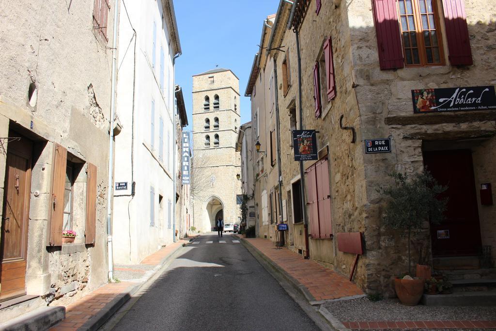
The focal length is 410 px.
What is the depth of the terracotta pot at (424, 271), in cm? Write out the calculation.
Edges: (415, 272), (431, 272)
True size ≈ 22.8 cm
Apparent size = 431 - 415 = 16 px
Distance from the camera = focal length * true size / apparent size = 410 * 22.8 / 16 = 584.2 cm
